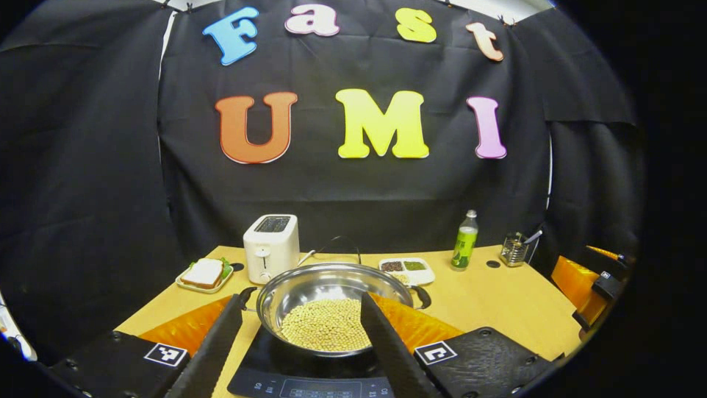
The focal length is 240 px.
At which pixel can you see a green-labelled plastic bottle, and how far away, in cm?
(464,240), 60.1 cm

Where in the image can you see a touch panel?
(307, 386)

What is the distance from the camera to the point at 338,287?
1.462 feet

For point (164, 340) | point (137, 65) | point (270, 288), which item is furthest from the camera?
point (137, 65)

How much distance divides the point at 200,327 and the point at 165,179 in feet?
2.912

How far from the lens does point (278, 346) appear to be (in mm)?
298

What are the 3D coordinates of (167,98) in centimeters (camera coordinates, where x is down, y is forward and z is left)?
(-46.9, 63.0, 71.2)

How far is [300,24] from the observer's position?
67.7 centimetres

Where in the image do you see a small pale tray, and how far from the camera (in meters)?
(203, 290), 0.449 meters

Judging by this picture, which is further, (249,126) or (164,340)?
(249,126)

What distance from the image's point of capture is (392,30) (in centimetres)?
71.7

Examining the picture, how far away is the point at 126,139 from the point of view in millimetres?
494

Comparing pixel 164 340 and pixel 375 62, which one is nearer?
pixel 164 340

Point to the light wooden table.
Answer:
(498,300)

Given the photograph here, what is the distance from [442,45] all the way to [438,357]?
3.601ft

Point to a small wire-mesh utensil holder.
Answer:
(514, 250)

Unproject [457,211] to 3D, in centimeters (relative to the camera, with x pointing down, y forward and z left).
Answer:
(5.5, 86.1, -41.3)

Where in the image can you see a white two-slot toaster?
(270, 247)

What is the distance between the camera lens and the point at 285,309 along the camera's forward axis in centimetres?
37.5

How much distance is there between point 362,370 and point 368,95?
0.875 m

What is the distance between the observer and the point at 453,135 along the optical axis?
2.680 feet

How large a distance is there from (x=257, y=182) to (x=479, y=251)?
855 mm

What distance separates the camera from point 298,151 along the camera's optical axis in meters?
0.794
